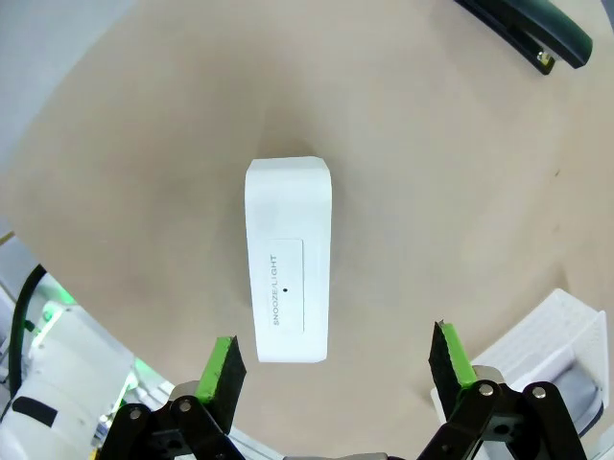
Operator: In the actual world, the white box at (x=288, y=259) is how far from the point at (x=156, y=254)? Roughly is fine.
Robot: 13 cm
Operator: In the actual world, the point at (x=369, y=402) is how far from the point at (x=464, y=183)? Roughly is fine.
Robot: 26 cm
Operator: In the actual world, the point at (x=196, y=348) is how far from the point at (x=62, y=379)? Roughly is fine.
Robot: 20 cm
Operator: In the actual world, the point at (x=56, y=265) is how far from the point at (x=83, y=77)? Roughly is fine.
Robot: 17 cm
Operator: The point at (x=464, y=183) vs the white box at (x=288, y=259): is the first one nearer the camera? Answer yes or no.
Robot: No
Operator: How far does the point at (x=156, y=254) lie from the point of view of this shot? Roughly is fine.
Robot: 27 cm
